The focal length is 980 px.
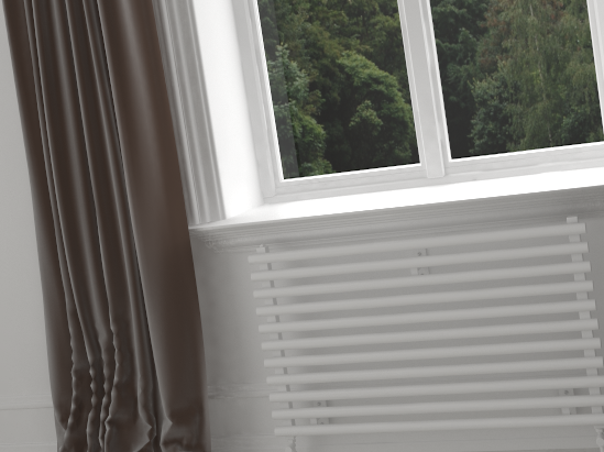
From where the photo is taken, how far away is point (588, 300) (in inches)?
93.0

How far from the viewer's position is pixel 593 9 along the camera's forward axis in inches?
104

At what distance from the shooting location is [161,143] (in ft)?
8.65

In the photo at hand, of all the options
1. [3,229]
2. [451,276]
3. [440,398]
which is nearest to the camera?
[451,276]

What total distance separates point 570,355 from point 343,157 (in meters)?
0.92

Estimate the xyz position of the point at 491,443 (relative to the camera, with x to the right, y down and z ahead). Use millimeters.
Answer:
(498, 571, 2593)

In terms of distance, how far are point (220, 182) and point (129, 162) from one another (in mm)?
271

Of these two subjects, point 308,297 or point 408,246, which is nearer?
point 408,246

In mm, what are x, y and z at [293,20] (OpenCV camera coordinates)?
(-27, -631, 2964)

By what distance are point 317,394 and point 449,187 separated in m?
0.68

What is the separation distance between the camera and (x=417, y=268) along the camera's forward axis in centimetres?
251

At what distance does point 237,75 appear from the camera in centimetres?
296

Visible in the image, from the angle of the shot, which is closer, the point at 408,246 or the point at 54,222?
the point at 408,246

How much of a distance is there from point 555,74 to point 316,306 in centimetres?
95

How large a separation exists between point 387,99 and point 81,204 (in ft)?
3.08

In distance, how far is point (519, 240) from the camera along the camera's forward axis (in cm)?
249

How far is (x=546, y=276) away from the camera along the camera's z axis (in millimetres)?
2489

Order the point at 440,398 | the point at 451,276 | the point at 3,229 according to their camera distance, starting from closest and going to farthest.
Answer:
1. the point at 451,276
2. the point at 440,398
3. the point at 3,229

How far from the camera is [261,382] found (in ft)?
9.22

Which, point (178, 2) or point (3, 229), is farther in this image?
point (3, 229)

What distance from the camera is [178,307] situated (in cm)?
269

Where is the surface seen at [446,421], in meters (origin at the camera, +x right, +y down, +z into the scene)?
(0.37, 0.50, 2.53)

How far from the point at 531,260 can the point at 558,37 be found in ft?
2.21
